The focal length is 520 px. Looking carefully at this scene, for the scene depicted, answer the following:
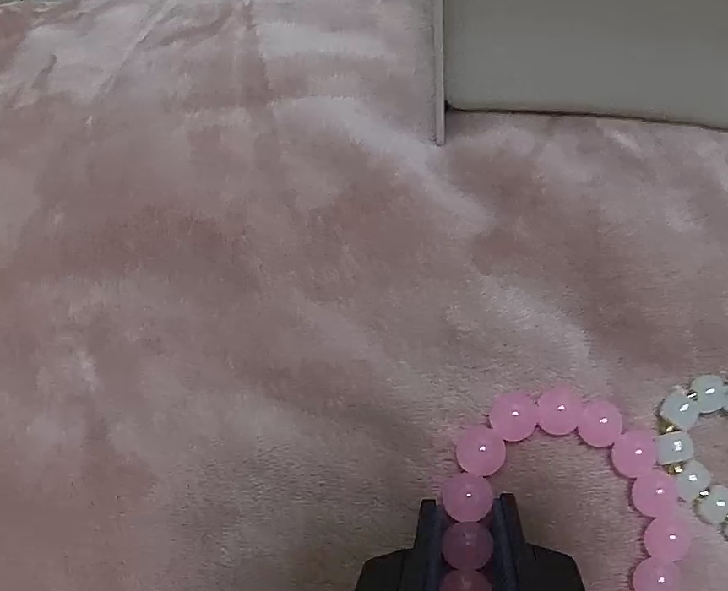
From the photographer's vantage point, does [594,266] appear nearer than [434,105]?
Yes

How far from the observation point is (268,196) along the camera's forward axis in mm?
163

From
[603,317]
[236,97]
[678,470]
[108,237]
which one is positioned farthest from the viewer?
[236,97]

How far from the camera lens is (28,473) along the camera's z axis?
12.2 centimetres

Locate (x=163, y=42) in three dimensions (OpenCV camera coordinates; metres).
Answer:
(-0.108, -0.133, 0.234)

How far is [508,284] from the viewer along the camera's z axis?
0.452 feet

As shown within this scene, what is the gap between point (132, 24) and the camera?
258 mm

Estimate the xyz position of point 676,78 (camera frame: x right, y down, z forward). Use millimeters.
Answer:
(104, -83, 148)

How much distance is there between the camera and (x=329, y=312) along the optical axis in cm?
14.0

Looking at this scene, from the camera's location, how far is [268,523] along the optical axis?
0.112 meters

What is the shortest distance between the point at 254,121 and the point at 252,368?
0.098 meters

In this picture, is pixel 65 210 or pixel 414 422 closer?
pixel 414 422

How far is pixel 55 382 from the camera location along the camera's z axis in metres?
0.137

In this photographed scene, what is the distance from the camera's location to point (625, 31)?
137 mm

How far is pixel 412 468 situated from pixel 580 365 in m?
0.051

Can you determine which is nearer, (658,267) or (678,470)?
(678,470)

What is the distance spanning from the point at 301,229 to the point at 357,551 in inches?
3.63

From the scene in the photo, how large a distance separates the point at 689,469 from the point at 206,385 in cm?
12.8

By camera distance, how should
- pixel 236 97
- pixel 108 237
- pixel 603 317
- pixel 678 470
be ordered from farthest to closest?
pixel 236 97 → pixel 108 237 → pixel 603 317 → pixel 678 470

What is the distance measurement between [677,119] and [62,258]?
22.9 cm

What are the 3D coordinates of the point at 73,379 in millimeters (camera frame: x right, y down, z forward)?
(-88, 21, 137)

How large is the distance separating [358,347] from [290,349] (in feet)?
0.059

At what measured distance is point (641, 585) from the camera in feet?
0.308
